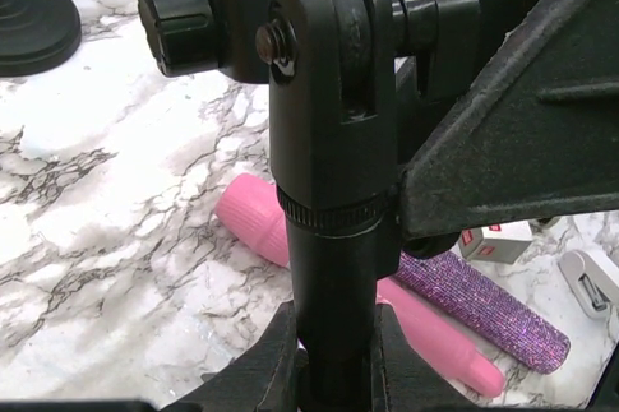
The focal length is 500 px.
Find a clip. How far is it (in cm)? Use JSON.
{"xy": [599, 285], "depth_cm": 44.4}
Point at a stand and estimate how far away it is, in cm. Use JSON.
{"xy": [15, 22], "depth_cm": 34.5}
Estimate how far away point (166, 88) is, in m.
0.39
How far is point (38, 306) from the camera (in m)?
0.28
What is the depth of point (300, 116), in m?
0.07
